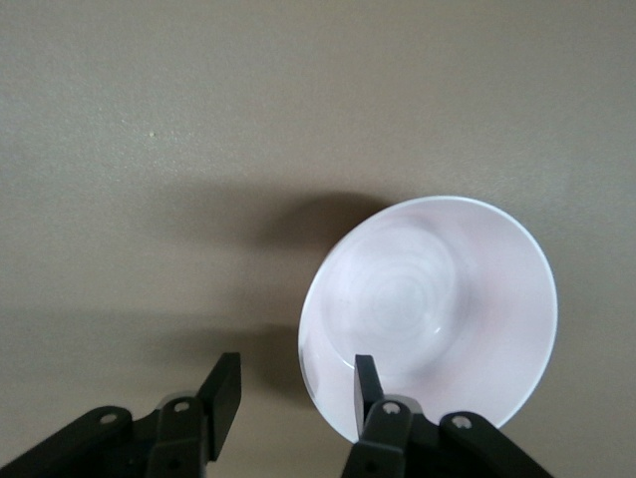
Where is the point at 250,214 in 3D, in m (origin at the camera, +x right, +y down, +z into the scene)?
(-0.033, -0.012, 0.192)

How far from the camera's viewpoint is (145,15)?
17.3cm

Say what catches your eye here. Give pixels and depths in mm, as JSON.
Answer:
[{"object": "pink bowl", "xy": [438, 310], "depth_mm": 208}]

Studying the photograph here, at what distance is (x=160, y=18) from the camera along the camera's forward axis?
6.85 inches

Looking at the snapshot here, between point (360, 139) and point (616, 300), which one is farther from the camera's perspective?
point (616, 300)

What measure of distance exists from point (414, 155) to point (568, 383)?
175 mm

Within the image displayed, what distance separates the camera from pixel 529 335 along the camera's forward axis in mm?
188

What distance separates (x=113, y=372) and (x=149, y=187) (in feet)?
0.31

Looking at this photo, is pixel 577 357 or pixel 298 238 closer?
pixel 298 238

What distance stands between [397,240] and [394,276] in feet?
0.06

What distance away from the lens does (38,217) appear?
6.96 inches

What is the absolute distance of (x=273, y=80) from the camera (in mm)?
185

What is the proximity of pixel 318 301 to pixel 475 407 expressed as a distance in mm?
99

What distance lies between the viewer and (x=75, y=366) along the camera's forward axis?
0.19m

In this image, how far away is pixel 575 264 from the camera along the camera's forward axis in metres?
0.23

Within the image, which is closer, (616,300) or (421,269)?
(421,269)

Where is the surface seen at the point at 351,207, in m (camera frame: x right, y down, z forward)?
(0.017, -0.016, 0.201)

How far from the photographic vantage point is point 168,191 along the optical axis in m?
0.18
